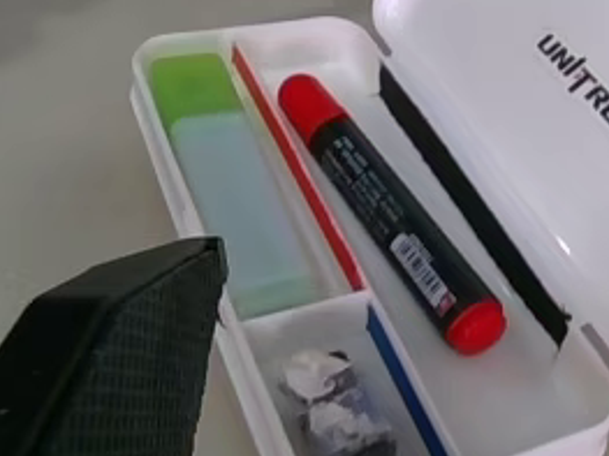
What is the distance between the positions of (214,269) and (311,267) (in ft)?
0.533

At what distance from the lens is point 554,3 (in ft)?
0.936

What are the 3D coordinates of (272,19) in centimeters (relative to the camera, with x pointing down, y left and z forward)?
(-8.6, 1.2, 38.2)

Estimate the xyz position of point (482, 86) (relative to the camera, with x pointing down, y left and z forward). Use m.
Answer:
(-0.047, -0.060, 0.302)

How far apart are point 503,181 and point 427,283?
55 millimetres

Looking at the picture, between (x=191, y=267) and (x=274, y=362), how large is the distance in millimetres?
150

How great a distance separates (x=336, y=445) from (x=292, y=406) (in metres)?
0.019

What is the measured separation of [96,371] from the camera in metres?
0.073

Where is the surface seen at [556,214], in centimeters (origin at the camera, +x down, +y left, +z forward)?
(-0.4, -7.6, 26.8)

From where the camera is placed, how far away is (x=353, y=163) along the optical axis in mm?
283

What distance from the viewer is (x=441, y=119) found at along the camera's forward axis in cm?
30.9

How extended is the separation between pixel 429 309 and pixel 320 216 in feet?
0.145

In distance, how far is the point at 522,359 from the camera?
0.809ft

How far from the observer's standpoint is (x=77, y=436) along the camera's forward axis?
70 millimetres

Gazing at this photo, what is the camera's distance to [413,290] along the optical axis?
256mm

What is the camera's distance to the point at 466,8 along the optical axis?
0.315m

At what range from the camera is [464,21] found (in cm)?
31.5
